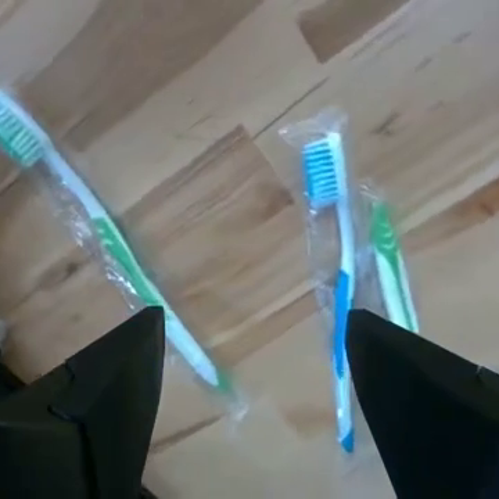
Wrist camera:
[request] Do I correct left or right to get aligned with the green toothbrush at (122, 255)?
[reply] left
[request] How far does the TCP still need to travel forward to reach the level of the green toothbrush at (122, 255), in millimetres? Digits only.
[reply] 104
